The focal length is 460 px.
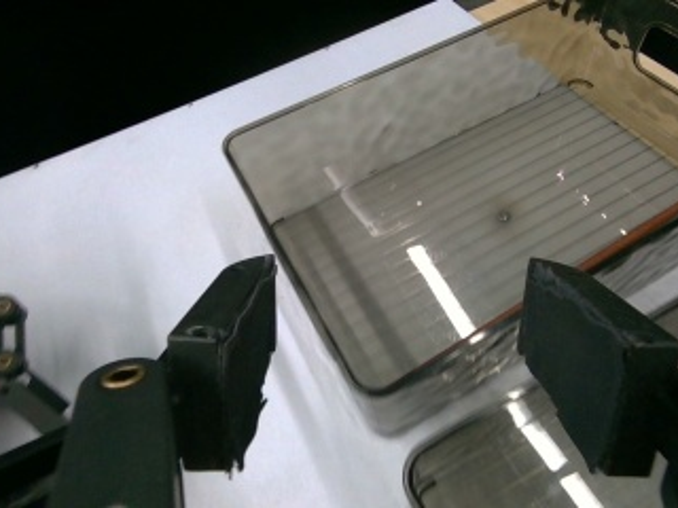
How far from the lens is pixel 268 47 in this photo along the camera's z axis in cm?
45.4

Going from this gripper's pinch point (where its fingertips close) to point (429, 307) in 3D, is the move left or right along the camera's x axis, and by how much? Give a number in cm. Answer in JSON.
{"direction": "right", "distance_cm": 3.7}

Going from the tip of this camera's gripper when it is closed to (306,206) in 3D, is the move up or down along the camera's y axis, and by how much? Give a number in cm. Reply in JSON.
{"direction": "up", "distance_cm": 3.7}

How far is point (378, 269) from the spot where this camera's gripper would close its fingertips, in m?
0.16

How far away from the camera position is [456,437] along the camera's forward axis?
0.699 feet

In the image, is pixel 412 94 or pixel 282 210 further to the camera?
pixel 282 210

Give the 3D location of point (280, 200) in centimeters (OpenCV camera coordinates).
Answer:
(-3.6, -3.3, 28.5)

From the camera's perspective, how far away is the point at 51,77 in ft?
1.30

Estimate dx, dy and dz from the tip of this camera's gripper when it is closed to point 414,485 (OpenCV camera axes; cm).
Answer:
(2.1, 9.8, 9.3)

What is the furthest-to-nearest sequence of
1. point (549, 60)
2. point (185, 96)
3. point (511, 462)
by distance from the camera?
1. point (185, 96)
2. point (549, 60)
3. point (511, 462)

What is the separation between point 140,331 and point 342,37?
1.121 feet

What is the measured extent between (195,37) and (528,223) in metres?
0.34

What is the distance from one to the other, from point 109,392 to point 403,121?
0.25 metres

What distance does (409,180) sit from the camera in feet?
0.99

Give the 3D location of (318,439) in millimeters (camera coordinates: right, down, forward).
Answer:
(-10, 90, 223)

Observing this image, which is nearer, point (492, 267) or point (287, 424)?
point (287, 424)

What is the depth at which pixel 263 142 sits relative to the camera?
0.817 ft

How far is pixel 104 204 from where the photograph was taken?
0.33 meters

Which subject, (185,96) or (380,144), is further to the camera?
(185,96)

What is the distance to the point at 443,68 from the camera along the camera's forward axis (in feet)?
0.88

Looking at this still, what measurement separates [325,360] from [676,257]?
18.3 centimetres

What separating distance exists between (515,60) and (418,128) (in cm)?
7.7

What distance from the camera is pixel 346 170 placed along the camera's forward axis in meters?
0.29

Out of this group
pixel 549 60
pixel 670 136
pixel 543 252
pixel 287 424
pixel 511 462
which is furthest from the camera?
pixel 549 60

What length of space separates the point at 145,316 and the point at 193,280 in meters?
0.04

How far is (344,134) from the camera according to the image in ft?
0.89

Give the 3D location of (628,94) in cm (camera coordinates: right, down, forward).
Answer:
(19.4, -10.7, 30.1)
